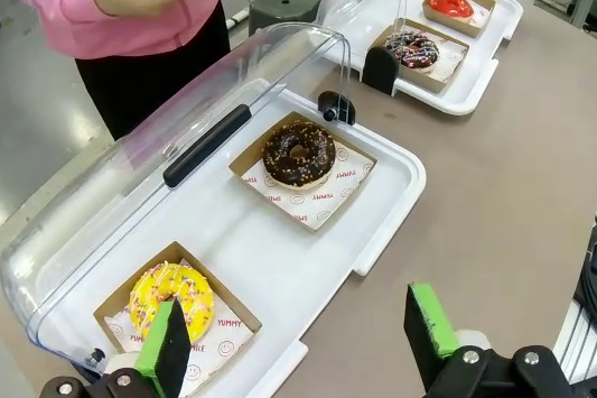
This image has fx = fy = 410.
Input: Right or left: which direction should I push the white display case located at column 119, row 215 to widen its gap from the photo's centre line?
Output: Left
Input: Told to pick the object farther left in the photo, which should the robot choose: the yellow sprinkled donut located at column 168, row 280 or the chocolate donut located at column 298, row 154?
Output: The yellow sprinkled donut
Input: After an up-down flip of the picture, where would the chocolate donut located at column 298, row 154 sit relative to the yellow sprinkled donut located at column 168, row 280: right or left?
Output: Right
